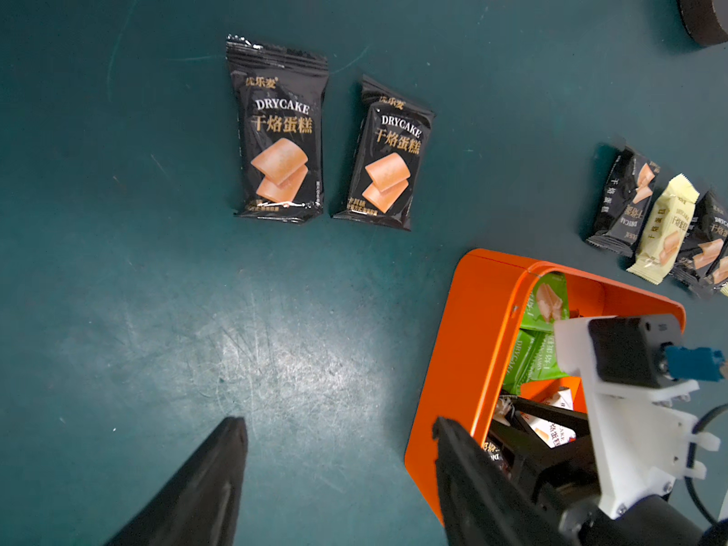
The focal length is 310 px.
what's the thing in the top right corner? dark round object, partly cut off
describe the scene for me A dark green work surface with small packaged snacks scattered on it, seen from above with black gripper fingers at the bottom edge. An orange bin on the right holds more packets, and a white and black mechanical arm reaches over it.
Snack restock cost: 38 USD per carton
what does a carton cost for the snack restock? A carton costs 38 USD.
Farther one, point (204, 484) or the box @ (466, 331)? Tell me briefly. The box @ (466, 331) is further.
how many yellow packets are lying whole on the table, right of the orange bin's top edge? There is one pale yellow packet fully in view there.
